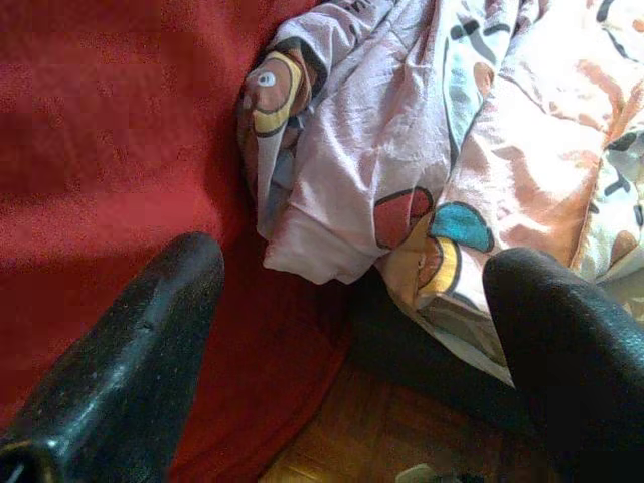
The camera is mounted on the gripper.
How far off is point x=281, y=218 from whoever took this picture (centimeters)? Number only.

30.2

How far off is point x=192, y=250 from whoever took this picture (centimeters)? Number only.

8.7

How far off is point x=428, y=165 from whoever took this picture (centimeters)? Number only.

30.4

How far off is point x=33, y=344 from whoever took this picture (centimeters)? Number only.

17.8

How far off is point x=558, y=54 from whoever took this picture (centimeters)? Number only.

39.0

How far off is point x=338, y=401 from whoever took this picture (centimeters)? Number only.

65.2

